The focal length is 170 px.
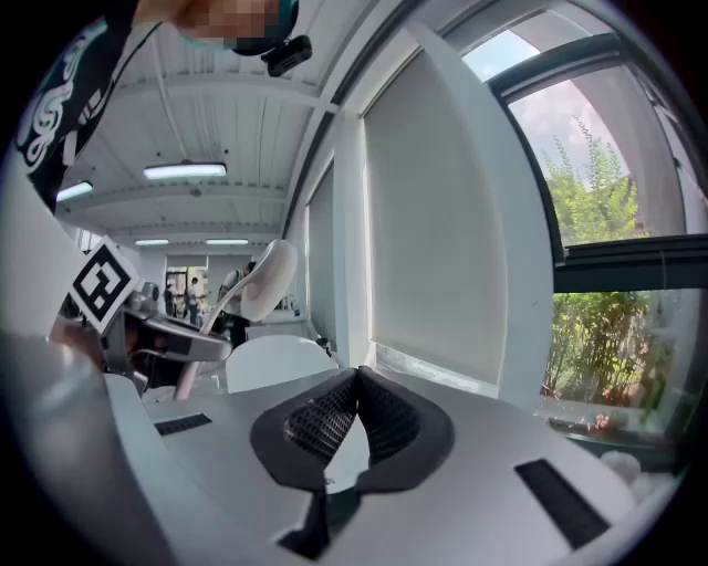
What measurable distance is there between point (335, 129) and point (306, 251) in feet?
5.723

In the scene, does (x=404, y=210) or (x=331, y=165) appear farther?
(x=331, y=165)

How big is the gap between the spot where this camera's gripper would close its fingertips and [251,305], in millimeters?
185

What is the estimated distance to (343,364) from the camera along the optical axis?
3.715 feet

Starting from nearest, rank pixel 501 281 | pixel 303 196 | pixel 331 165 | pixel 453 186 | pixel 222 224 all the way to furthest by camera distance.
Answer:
1. pixel 501 281
2. pixel 453 186
3. pixel 331 165
4. pixel 303 196
5. pixel 222 224

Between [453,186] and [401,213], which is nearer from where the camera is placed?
[453,186]

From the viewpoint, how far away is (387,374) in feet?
0.299

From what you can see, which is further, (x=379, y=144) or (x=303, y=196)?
(x=303, y=196)

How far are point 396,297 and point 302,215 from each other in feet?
7.715

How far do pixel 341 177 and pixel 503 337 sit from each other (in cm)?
134.2

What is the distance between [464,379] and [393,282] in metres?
0.603

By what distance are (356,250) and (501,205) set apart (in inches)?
32.06

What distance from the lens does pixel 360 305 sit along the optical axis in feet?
3.533

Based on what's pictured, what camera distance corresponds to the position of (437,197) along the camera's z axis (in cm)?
66.0

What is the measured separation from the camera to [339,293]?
1174 mm

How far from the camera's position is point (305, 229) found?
8.383 feet

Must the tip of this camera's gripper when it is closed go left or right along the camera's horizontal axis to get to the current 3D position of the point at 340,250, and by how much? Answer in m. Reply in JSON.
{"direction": "left", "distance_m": 0.100}

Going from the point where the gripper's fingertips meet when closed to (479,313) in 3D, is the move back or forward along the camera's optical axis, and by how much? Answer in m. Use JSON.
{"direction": "forward", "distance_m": 0.421}

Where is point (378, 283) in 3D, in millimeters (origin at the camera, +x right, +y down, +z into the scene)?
(149, -1, 1058)

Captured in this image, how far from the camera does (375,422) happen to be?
3.09 inches

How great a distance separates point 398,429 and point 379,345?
1.128m

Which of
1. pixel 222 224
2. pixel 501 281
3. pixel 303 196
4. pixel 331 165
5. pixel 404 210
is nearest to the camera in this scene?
pixel 501 281

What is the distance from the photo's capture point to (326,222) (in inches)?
73.12

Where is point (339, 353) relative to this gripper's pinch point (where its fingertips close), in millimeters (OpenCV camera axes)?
(-117, 473, 1099)

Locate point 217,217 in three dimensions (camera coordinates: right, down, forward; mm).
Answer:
(-3060, -1476, 2939)

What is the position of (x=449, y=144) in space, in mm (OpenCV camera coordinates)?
(419, -623, 557)

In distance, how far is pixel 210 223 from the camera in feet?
10.350
